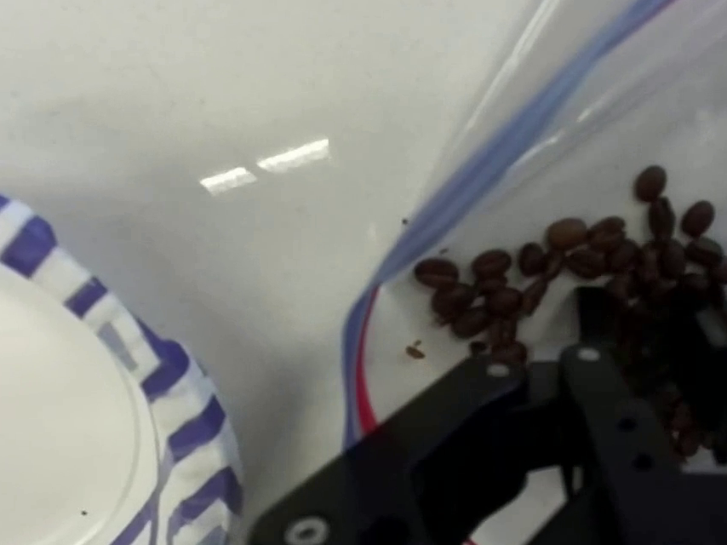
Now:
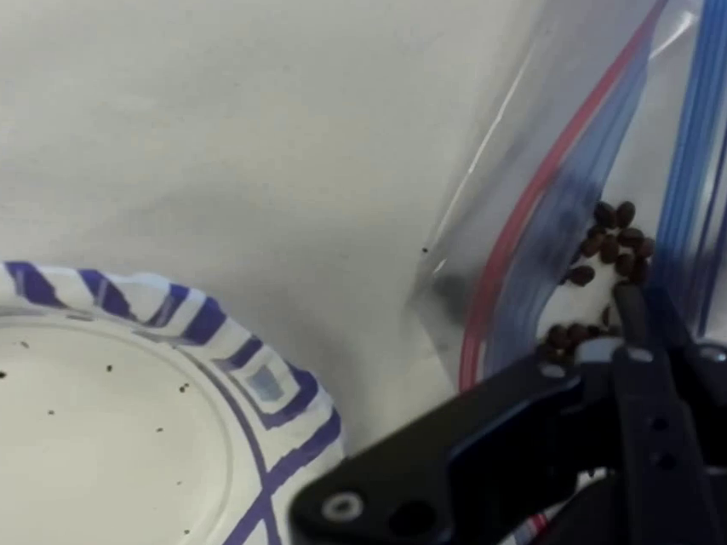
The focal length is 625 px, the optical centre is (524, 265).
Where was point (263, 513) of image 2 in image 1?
[155, 511]
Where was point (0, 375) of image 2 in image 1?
out of view
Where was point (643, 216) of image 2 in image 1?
[725, 225]
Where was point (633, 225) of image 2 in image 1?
[710, 234]
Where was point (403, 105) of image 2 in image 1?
[387, 22]
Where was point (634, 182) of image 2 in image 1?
[721, 175]
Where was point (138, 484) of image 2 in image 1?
[32, 443]
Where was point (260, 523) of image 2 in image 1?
[151, 522]
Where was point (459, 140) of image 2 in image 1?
[463, 80]
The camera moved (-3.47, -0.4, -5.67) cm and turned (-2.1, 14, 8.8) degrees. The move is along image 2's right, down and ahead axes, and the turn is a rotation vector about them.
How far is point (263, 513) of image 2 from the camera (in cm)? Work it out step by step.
In image 1: (155, 511)
Lens distortion: small
Without the rotation = (155, 511) rotated by (2.1, -14, -8.8) degrees = (-28, 605)
Disparity in x = -28 − 263 = -291 px
Pixels from centre = -28 − 524 = -552 px
Depth = (focal length × move right − pixels from centre × move ahead) ÷ disparity = (625 × (-3.47) − (-552) × (-5.67)) ÷ (-291) = (-2168.75 − 3129.84) ÷ (-291) = -5298.59 ÷ (-291) = 18.2 cm
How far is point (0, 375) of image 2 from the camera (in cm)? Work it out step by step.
In image 1: out of view, so can't triangulate
Depth by eye ≈ 15.2 cm
